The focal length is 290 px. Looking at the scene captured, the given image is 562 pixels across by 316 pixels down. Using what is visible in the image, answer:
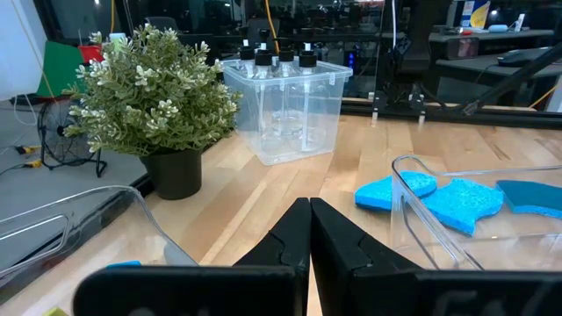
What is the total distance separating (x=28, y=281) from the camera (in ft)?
0.909

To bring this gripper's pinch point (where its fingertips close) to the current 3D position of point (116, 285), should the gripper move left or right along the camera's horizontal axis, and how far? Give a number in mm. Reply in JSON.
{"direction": "left", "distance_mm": 31}

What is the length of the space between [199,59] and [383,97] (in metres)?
0.517

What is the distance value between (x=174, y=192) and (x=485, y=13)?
5.554 ft

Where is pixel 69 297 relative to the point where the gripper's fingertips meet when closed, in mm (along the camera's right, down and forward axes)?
(-208, 107, 151)

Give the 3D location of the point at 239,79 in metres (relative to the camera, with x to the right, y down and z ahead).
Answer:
(-0.070, -0.129, 0.449)

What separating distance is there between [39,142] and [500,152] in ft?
12.718

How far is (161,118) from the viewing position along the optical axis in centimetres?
29.4

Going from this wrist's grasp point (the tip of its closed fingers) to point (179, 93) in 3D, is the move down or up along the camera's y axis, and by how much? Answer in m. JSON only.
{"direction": "up", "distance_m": 0.092}

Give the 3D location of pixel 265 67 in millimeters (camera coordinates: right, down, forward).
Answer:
(-32, -165, 497)

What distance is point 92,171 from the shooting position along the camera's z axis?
2.466 m

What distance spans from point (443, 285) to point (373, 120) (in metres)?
0.697

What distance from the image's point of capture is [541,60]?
587mm

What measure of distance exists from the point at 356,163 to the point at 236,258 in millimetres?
277

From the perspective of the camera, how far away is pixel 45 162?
2.634 m

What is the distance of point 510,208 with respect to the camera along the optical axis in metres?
0.355

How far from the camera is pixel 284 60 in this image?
21.57 inches

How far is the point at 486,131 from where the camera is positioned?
61.9cm

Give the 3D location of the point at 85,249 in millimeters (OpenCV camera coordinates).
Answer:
(-223, 100, 317)

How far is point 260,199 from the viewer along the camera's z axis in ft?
1.318

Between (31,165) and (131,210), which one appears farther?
(31,165)

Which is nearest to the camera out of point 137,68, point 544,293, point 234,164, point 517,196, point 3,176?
point 544,293

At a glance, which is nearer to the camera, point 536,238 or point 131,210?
point 536,238

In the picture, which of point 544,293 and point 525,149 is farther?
point 525,149

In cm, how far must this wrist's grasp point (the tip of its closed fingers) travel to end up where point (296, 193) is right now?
30.6

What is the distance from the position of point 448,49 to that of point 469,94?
219 millimetres

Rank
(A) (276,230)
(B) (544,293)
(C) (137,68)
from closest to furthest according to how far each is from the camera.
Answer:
1. (B) (544,293)
2. (A) (276,230)
3. (C) (137,68)
